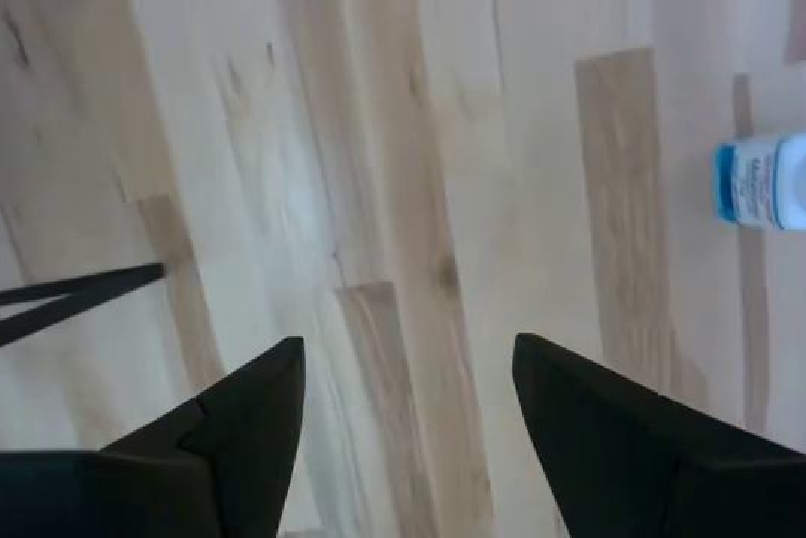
Query: How far left or right, up or down, and forward or back must the fingertips move to reach the white bottle near 775,171?
Result: 20.1 centimeters right / 2.1 centimeters up / 15.4 centimeters forward
